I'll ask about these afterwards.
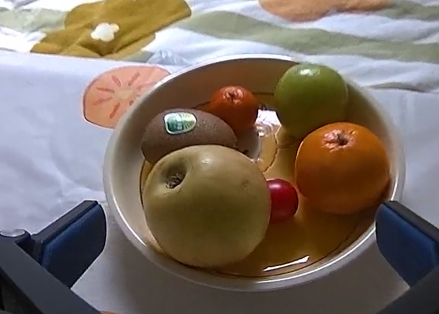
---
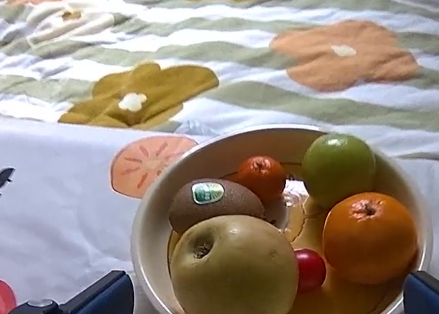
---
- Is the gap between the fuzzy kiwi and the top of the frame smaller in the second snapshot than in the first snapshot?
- No
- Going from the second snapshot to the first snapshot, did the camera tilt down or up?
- Down
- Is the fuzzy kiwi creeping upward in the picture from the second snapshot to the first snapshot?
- Yes
